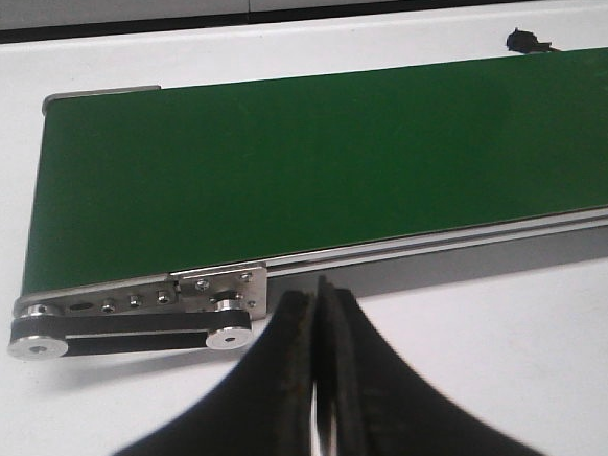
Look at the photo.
> Depth estimate for pixel <369, 293>, please. Answer in cm. Reply in plain English.
Approximately 35.7 centimeters.
> Tell me how far into the scene pixel <393, 95> sits, measured from the camera. Answer in cm. Reply in plain English.
It's 37.2 centimeters away.
> how far away is pixel <237, 320> from the camera in this shot
Answer in cm. Reply in plain English.
The camera is 29.7 centimeters from pixel <237, 320>.
> Between pixel <255, 276> and pixel <509, 122>, what's the distance in cm? Reply in plain English.
Roughly 21.0 centimeters.
> Given pixel <509, 122> and pixel <255, 276>, return the one closer to the camera. Reply in plain English.
Pixel <255, 276>, it seems.
> How far from the camera would you say pixel <599, 71> is in cm? Reply in plain English.
Roughly 39.0 centimeters from the viewpoint.
